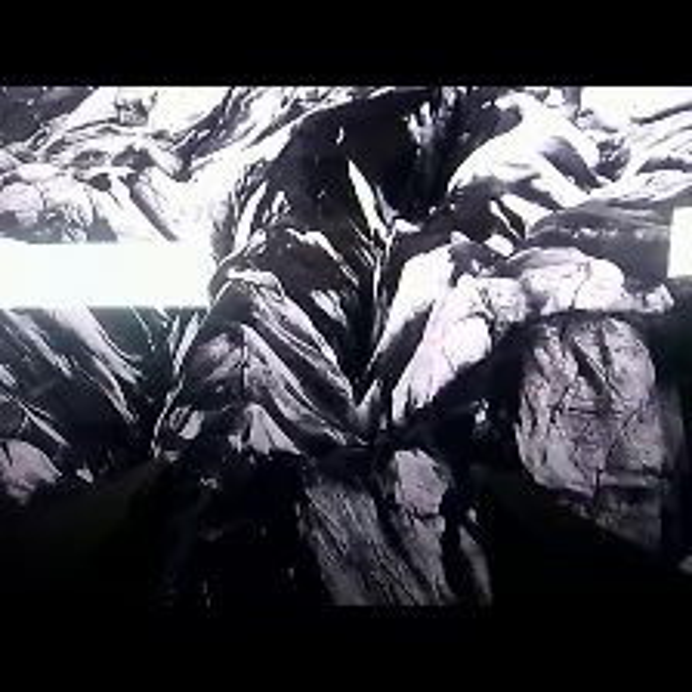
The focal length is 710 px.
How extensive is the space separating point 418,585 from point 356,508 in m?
0.05

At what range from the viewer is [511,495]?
0.17m

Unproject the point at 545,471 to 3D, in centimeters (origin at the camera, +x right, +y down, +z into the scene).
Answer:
(10.9, 3.9, 31.8)

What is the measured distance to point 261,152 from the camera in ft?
0.92

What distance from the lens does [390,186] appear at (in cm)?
28.0

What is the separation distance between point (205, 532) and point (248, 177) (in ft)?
0.55

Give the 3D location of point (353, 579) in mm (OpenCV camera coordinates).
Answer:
(26, 96, 347)

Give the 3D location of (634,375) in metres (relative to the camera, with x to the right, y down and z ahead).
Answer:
(0.140, -0.004, 0.299)

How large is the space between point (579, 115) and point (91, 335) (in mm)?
216

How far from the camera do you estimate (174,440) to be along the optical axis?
328 millimetres

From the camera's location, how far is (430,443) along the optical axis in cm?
31.8

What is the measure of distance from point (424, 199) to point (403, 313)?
47 millimetres

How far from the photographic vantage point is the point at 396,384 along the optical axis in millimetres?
310

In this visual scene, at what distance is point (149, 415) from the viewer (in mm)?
324

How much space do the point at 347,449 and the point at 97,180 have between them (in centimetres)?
15.7

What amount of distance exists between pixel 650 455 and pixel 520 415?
0.06 meters

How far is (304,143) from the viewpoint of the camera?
0.28 metres

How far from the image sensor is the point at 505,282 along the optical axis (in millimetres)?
290
